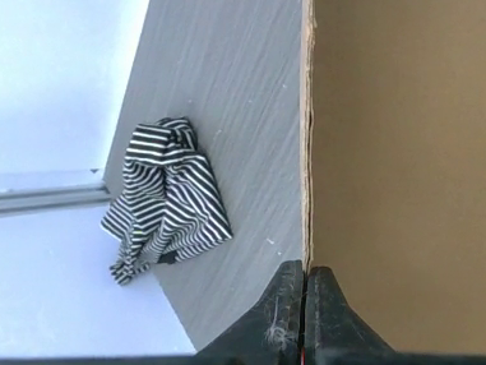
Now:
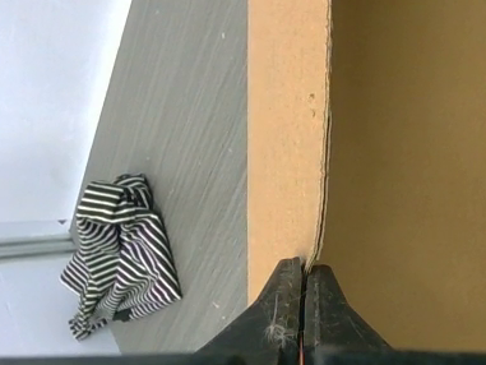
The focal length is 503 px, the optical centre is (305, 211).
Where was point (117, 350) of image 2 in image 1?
[161, 294]
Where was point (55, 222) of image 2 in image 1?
[87, 171]
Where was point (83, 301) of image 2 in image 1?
[128, 245]
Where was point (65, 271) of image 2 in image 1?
[105, 217]
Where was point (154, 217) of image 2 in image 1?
[201, 158]
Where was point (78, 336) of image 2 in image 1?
[120, 281]
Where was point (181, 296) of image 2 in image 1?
[232, 235]
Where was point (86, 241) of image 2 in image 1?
[131, 185]
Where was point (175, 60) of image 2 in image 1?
out of view
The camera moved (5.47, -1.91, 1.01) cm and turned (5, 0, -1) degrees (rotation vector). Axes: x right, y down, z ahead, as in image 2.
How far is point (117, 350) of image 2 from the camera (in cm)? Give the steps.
Same point in image 1: (161, 294)
Lens distortion: small
Corrected for the turn = (161, 294) rotated by (-5, 0, 1) degrees = (157, 337)
Parallax in x = 157 − 117 = 40 px
Pixels from centre = 157 − 305 = -148 px
Depth = (focal length × move right − pixels from centre × move ahead) / parallax = (503 × 5.47 − (-148) × 1.01) / 40 = (2751.41 − (-149.48)) / 40 = 2900.89 / 40 = 72.5 cm
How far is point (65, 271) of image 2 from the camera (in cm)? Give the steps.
Same point in image 1: (105, 217)
Lens distortion: small
Corrected for the turn = (105, 217) rotated by (-5, 0, 1) degrees = (104, 258)
Parallax in x = 104 − 65 = 39 px
Pixels from centre = 104 − 305 = -201 px
Depth = (focal length × move right − pixels from centre × move ahead) / parallax = (503 × 5.47 − (-201) × 1.01) / 39 = (2751.41 − (-203.01)) / 39 = 2954.42 / 39 = 75.8 cm
